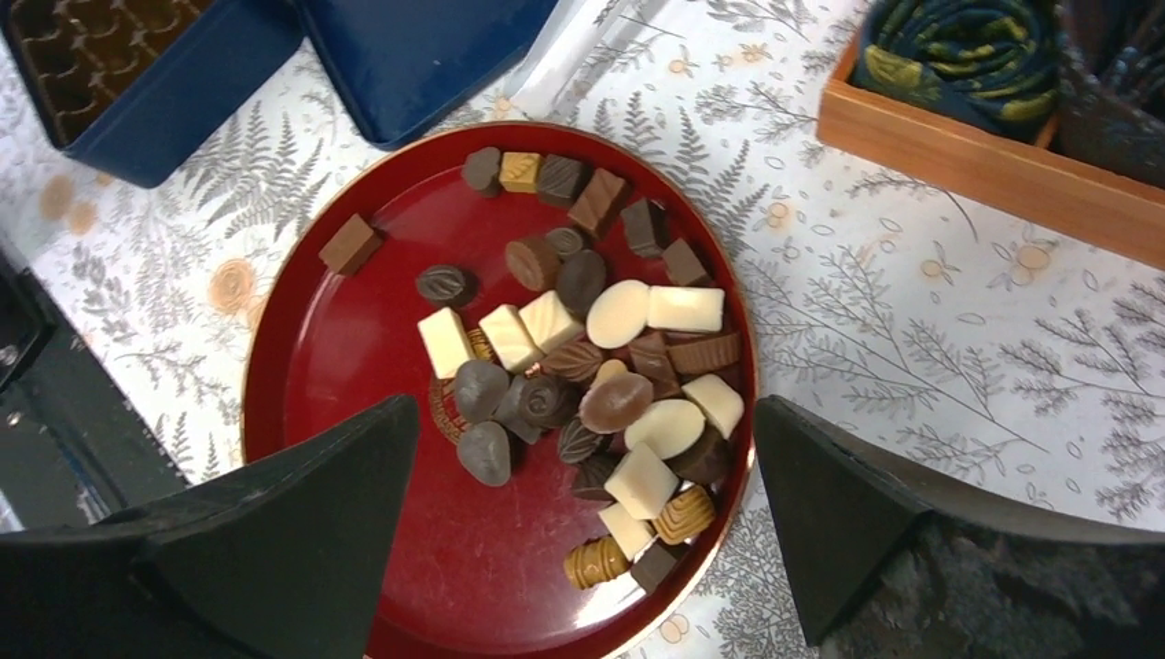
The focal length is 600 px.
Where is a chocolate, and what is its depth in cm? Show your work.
Position in the image: (645, 220)
Edges: (640, 200), (650, 257)
Size in pixels = sqrt((650 - 640)^2 + (257 - 200)^2) = 58 px
Physical size ≈ 2.9 cm
Depth = focal length * physical size / size in pixels = 600 * 2.9 / 58 = 30.0 cm
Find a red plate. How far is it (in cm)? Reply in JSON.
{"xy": [478, 597], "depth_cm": 31.8}
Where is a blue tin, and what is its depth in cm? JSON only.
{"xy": [241, 40], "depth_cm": 39.9}
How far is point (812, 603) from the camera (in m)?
0.113
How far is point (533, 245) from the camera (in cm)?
32.2
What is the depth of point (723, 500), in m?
0.273
